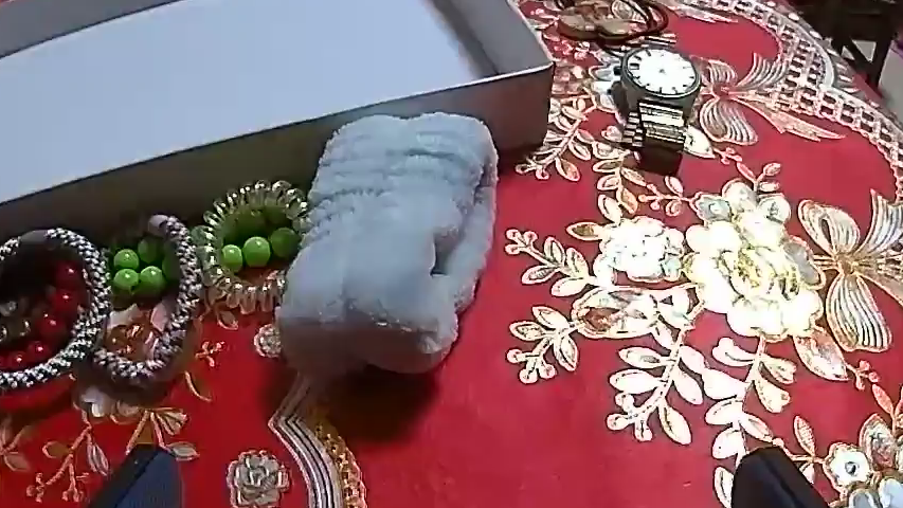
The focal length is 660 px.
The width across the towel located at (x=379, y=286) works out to 5.0 cm.
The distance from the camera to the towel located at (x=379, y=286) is 15.7 cm.
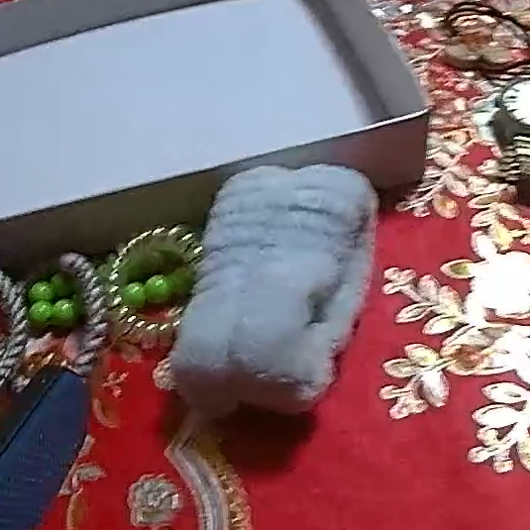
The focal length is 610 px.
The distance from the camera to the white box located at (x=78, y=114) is 30.0 cm.
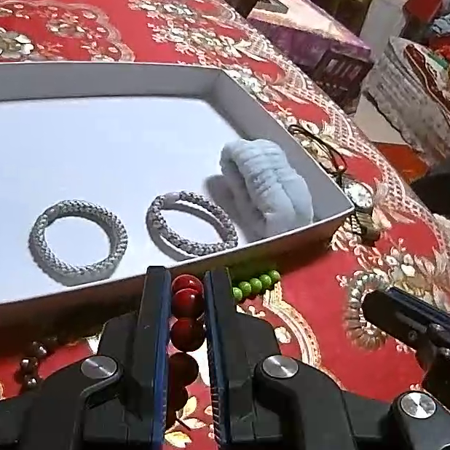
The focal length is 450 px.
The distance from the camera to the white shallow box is 36.6 cm.
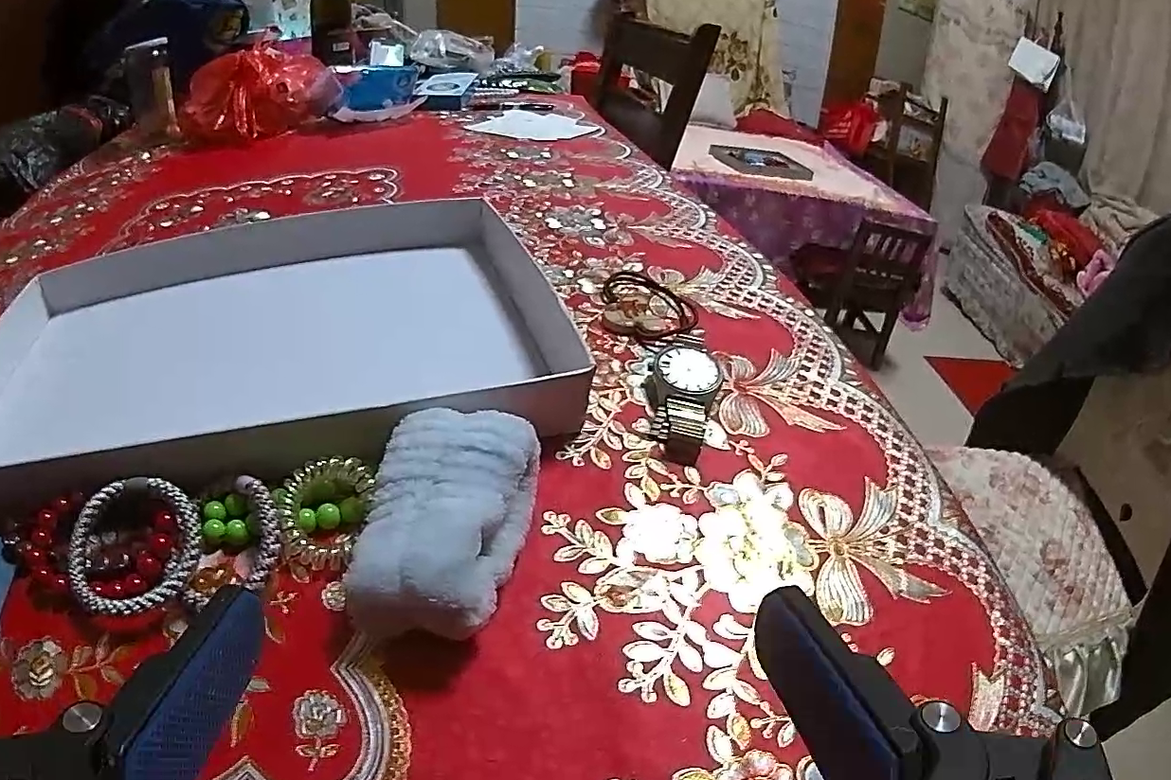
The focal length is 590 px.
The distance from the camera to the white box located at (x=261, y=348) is 29.8 cm.
